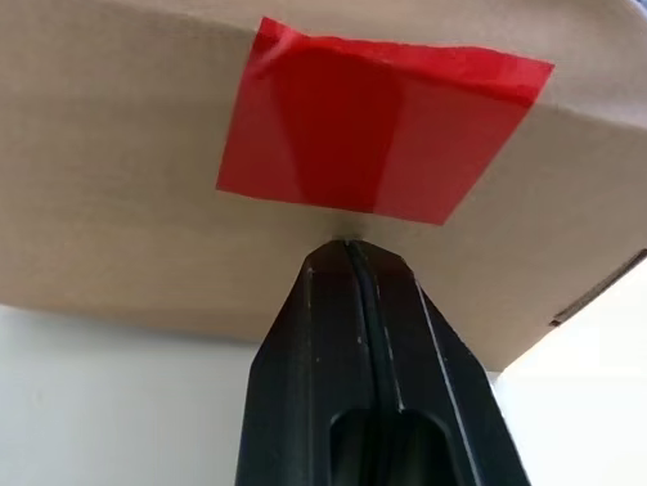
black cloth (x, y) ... No black cloth in view.
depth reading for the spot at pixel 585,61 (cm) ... 8.3
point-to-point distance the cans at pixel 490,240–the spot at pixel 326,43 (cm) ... Not in view.
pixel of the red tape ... 382,127
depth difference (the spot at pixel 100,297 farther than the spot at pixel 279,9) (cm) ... 4.0
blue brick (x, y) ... Blue brick not found.
